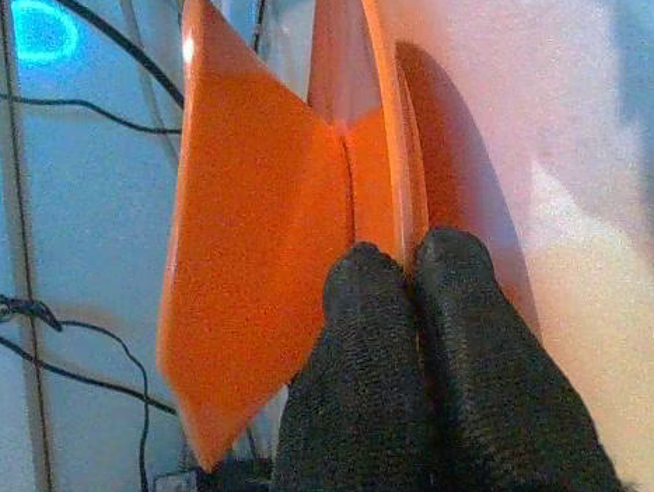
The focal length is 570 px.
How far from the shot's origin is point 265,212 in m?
0.19

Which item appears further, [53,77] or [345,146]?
[53,77]

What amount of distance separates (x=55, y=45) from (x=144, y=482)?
352mm

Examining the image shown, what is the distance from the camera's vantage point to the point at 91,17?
41.0 centimetres

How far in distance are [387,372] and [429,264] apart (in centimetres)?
2.5

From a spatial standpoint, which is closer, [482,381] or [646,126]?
[482,381]

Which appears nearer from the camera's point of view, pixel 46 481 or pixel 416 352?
pixel 416 352

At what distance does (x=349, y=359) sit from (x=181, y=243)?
109 millimetres

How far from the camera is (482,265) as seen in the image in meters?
0.08

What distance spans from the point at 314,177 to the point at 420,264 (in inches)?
4.52

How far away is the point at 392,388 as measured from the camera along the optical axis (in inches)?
2.49

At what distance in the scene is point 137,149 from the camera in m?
0.45

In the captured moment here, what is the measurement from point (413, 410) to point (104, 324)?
18.32 inches

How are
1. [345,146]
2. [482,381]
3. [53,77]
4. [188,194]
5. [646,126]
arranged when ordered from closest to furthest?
[482,381] < [646,126] < [188,194] < [345,146] < [53,77]

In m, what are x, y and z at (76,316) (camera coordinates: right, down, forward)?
(-0.204, 0.057, 0.475)

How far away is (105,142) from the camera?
0.44 meters

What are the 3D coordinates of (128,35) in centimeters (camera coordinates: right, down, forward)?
(-14.8, -15.8, 42.5)

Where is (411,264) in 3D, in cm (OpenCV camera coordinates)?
(1.5, 0.3, 10.2)

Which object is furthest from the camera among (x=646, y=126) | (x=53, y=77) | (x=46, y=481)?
(x=46, y=481)

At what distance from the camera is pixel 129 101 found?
0.44m

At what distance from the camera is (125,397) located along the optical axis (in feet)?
1.66

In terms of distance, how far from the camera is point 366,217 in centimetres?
19.1
